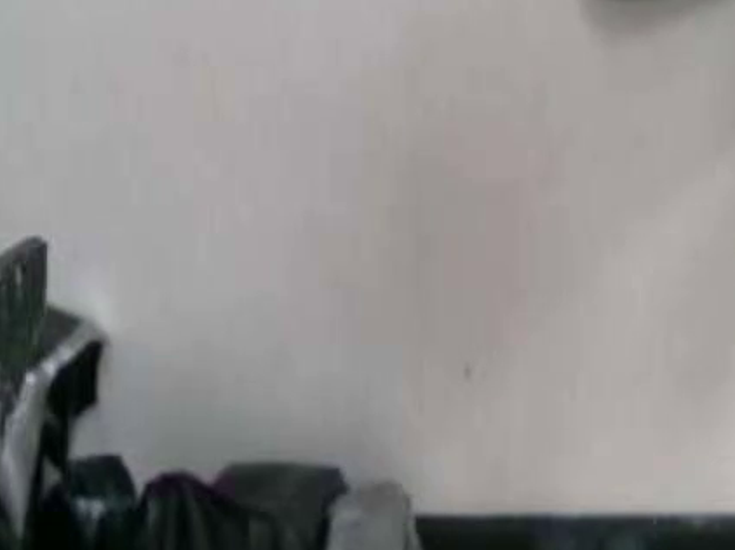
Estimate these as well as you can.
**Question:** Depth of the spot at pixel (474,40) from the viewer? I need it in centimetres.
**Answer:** 47.0 centimetres.

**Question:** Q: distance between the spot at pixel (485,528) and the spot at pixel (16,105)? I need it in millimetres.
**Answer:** About 409 millimetres.

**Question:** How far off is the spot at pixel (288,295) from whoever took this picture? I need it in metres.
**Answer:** Estimated at 0.566 metres.

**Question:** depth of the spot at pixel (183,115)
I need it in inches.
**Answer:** 19.8 inches, roughly.

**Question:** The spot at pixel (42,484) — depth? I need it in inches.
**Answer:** I'd say 23.1 inches.

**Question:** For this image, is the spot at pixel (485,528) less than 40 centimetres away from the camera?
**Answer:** no

